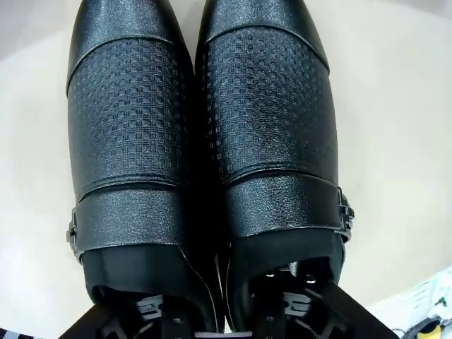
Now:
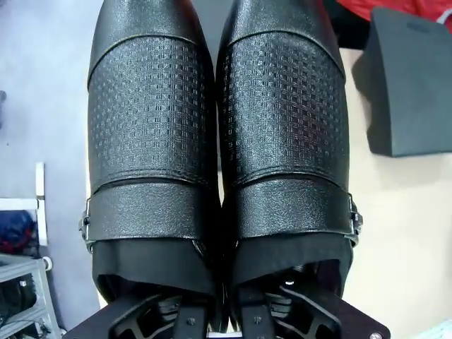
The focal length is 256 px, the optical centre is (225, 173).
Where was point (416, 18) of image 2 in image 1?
out of view
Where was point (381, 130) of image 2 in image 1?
out of view
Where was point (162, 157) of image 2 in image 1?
moved
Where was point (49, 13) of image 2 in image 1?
out of view
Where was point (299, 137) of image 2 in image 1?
moved
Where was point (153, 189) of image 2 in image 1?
moved
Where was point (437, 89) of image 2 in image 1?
out of view
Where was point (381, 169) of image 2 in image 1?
out of view
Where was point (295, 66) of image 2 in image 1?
moved
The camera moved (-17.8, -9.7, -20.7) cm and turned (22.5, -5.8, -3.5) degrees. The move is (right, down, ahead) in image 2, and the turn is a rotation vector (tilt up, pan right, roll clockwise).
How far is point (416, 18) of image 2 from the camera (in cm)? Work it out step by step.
In image 1: out of view, so can't triangulate
Depth ≈ 29.9 cm
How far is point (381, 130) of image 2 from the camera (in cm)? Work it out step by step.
In image 1: out of view, so can't triangulate
Depth ≈ 35.5 cm
